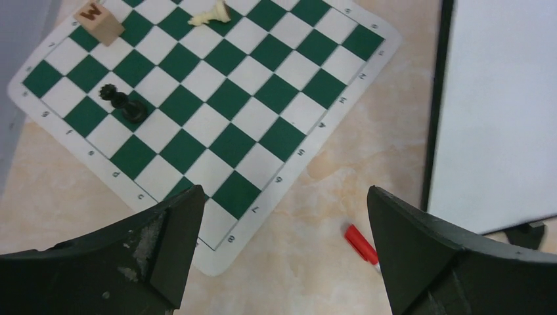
State whether the red marker appears left or right of the gripper. Right.
what's the side-to-side gap from the fingers to the whiteboard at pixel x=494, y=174 Right: 16.1 centimetres.
how far is the whiteboard in front of gripper along the direction its pointing Approx. 4.7 centimetres.
